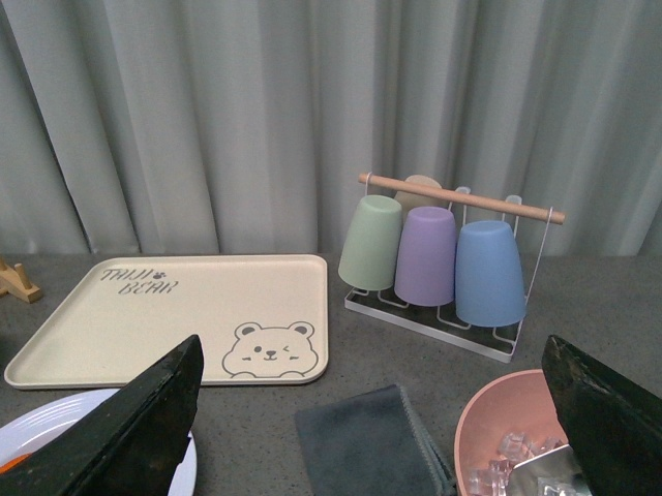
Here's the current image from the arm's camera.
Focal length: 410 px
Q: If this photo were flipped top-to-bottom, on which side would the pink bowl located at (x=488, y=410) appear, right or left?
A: Right
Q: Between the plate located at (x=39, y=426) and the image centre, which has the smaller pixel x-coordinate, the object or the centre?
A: The object
